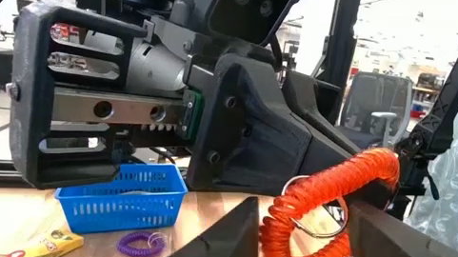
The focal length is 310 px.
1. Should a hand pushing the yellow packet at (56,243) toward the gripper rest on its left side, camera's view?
yes
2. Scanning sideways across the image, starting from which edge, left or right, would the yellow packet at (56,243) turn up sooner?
left
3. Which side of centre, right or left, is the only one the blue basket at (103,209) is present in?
left
